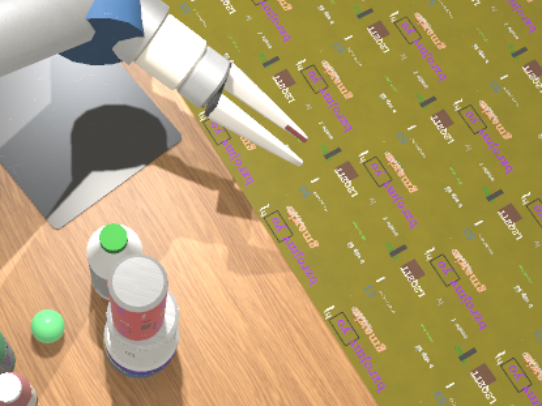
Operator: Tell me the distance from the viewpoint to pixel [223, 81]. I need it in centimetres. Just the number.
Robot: 104.4
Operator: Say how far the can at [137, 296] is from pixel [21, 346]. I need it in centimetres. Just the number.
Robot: 34.4
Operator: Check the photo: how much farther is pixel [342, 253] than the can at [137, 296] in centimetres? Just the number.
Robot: 137.2
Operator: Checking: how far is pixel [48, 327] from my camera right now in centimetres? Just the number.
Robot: 104.7
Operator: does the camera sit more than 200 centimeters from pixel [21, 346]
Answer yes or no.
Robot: no
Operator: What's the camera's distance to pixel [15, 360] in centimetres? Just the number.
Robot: 106.3
